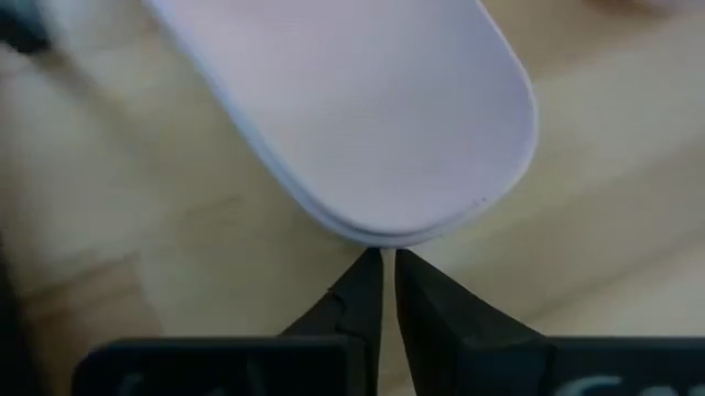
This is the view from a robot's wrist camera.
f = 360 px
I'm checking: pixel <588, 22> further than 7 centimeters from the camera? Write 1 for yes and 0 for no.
1
